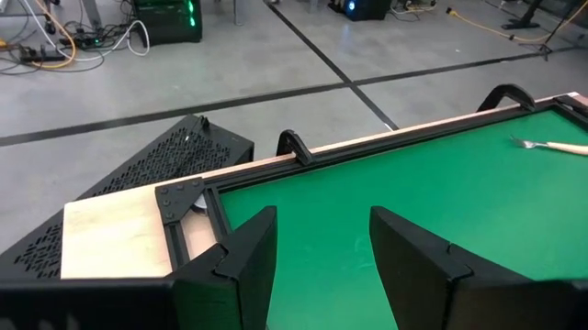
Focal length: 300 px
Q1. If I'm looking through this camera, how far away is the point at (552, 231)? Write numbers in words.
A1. forty-six centimetres

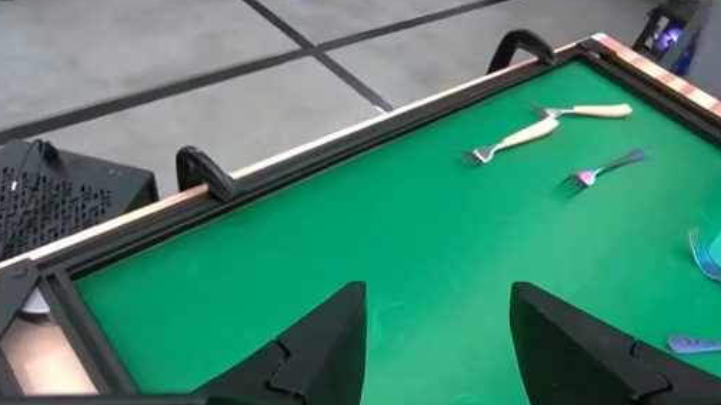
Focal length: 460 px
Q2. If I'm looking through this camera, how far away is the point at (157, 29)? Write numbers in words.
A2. two hundred twenty-two centimetres

